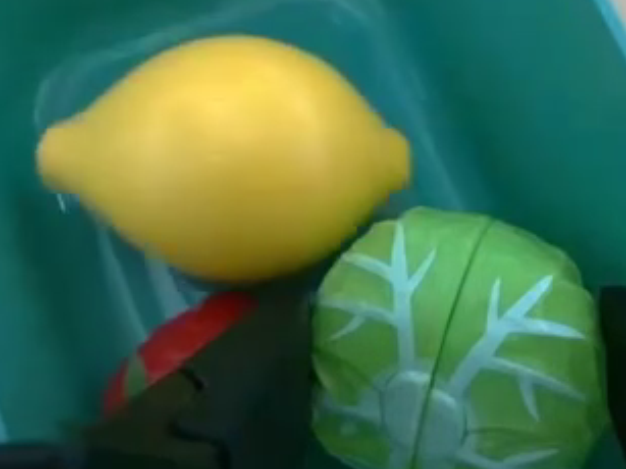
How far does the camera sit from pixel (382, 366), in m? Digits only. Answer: 0.093
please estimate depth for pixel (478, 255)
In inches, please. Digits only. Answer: 3.8
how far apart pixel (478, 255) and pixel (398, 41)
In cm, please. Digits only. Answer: 6.9
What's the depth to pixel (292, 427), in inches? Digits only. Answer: 3.4
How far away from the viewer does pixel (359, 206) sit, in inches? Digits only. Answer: 4.4
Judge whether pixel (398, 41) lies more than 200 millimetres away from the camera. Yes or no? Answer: No.
